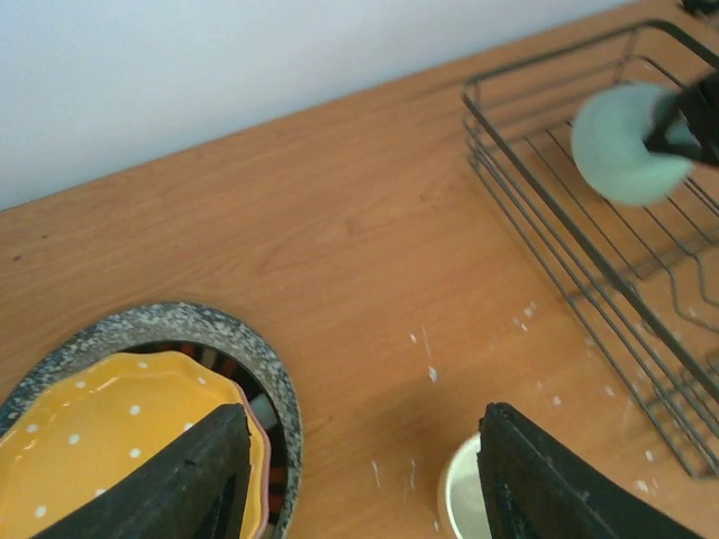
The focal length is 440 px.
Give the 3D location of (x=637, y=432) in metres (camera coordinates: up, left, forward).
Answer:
(-0.137, -0.238, 0.368)

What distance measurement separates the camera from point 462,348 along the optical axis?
1.345 feet

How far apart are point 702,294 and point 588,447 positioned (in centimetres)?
20.3

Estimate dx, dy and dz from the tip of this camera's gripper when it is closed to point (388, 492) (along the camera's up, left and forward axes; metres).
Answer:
(-0.144, -0.025, 0.258)

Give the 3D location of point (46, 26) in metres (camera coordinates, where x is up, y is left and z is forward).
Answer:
(0.223, 0.282, 0.397)

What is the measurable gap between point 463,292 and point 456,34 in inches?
14.85

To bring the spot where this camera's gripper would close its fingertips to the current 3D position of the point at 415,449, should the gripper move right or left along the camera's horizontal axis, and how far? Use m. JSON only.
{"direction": "right", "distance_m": 0.048}

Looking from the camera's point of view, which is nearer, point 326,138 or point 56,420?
point 56,420

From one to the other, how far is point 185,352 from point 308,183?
0.238m

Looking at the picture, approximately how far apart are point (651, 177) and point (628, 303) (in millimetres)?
121

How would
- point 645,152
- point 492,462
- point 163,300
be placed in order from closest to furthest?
point 492,462 < point 645,152 < point 163,300

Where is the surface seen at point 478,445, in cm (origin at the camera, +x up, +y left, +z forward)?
(-11.2, -7.8, 28.0)

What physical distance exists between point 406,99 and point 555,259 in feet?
0.939

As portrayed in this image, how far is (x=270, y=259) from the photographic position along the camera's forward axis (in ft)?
1.524

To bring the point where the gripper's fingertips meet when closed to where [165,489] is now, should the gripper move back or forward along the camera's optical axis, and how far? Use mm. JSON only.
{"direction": "back", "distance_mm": 36}

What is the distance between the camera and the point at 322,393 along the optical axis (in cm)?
39.4

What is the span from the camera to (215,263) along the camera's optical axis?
18.28 inches

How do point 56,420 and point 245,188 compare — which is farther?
point 245,188

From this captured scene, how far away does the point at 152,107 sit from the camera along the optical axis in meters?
0.498

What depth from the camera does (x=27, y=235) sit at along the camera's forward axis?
49.1 cm

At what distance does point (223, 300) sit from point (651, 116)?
0.426 m

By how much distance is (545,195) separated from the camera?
1.439 feet

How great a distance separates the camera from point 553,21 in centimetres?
64.7

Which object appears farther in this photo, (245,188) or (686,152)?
(245,188)

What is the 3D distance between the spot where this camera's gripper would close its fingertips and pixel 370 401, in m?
0.305

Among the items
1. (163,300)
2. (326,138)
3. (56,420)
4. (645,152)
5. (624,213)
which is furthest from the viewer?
(326,138)

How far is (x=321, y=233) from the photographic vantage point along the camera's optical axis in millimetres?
479
